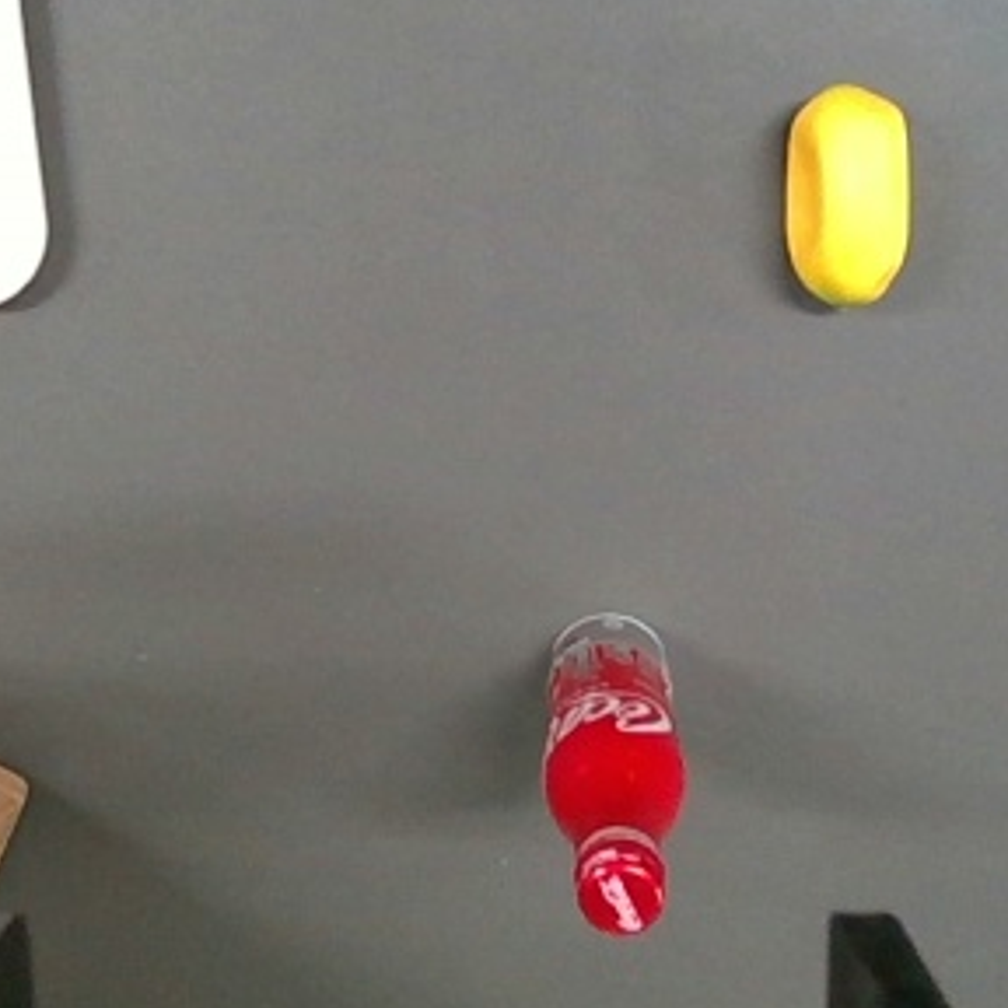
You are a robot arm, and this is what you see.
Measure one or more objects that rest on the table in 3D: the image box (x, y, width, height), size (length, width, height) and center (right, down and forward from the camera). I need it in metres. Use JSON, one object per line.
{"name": "red bottle", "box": [542, 616, 144, 318], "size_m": [0.046, 0.040, 0.186], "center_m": [0.040, 0.087, 0.507]}
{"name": "yellow soap bar", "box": [788, 84, 122, 220], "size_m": [0.078, 0.040, 0.046], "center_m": [0.132, -0.121, 0.520]}

